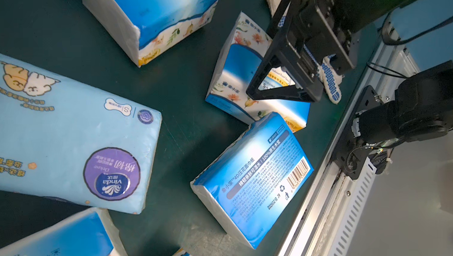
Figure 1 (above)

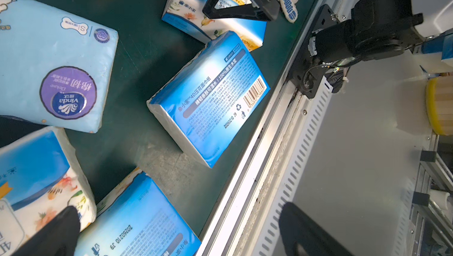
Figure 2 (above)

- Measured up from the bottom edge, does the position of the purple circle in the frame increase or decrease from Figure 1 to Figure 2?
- Increase.
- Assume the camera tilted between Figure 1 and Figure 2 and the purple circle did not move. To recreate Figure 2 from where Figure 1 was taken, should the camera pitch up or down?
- Down.
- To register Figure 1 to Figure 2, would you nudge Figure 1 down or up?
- Up.
